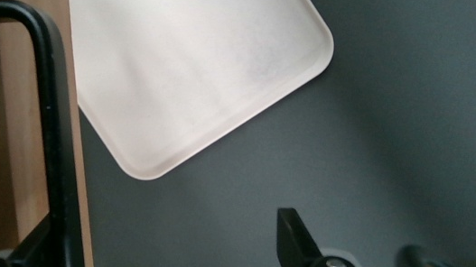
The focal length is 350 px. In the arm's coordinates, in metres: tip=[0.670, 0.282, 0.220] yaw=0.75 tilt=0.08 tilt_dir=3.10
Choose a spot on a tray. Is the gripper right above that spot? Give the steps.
Tray: pixel (189, 32)
Spot straight below the gripper: (197, 128)
Error right in the picture ≈ -0.008 m
Error up in the picture ≈ 0.106 m
Picture right, in the arm's axes = (cos(yaw), sin(yaw)) = (cos(0.75), sin(0.75)) = (0.732, 0.682)
Picture up, in the arm's axes = (-sin(yaw), cos(yaw)) = (-0.682, 0.732)
Move = error right * picture right + error up * picture up = -0.008 * (0.732, 0.682) + 0.106 * (-0.682, 0.732) = (-0.078, 0.072) m
New position = tip + move = (0.670, 0.282) + (-0.078, 0.072) = (0.592, 0.354) m
Length of the move = sqrt((-0.078)^2 + 0.072^2) = 0.106 m
Lined up (within 0.02 m)? 0.106 >= 0.02, so no
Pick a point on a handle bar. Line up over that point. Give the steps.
Handle bar: pixel (49, 105)
Spot straight below the gripper: (197, 128)
Error right in the picture ≈ -0.039 m
Error up in the picture ≈ 0.052 m
Picture right, in the arm's axes = (cos(yaw), sin(yaw)) = (cos(0.75), sin(0.75)) = (0.732, 0.682)
Picture up, in the arm's axes = (-sin(yaw), cos(yaw)) = (-0.682, 0.732)
Move = error right * picture right + error up * picture up = -0.039 * (0.732, 0.682) + 0.052 * (-0.682, 0.732) = (-0.064, 0.011) m
New position = tip + move = (0.670, 0.282) + (-0.064, 0.011) = (0.606, 0.293) m
Length of the move = sqrt((-0.064)^2 + 0.011^2) = 0.065 m
Lined up already (within 0.02 m)? 0.065 >= 0.02, so no
